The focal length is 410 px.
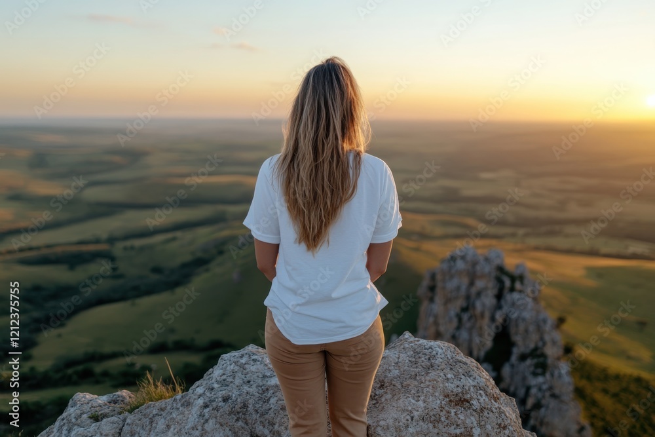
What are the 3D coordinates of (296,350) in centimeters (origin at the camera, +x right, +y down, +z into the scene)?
(-25, 106, 331)

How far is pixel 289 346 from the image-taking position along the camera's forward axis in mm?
3318

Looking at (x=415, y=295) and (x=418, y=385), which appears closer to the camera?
(x=418, y=385)

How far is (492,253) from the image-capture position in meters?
46.7

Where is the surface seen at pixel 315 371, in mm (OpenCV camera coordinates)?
(-102, 1286, 3447)

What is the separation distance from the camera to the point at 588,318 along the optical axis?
75500mm

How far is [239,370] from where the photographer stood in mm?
6035

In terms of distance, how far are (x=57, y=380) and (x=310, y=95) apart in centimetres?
9104

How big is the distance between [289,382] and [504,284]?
152 ft

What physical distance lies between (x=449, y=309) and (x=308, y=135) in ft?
168

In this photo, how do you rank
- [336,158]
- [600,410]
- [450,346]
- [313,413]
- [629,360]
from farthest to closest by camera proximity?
[629,360] → [600,410] → [450,346] → [313,413] → [336,158]

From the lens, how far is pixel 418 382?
5227 mm

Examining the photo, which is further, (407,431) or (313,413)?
(407,431)

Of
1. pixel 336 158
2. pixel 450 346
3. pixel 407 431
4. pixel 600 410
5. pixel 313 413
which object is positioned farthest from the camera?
pixel 600 410

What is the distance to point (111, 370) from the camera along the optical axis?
75.3 metres

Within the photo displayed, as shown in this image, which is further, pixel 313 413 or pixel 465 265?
pixel 465 265

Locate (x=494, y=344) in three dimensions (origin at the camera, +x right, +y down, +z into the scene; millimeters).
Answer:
(17698, 13421, 43438)

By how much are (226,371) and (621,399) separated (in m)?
54.8

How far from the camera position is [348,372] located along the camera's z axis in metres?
3.47

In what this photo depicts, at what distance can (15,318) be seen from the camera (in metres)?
11.8

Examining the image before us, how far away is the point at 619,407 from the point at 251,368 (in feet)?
175

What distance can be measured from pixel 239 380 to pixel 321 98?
4453mm

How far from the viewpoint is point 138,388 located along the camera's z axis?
7719 millimetres
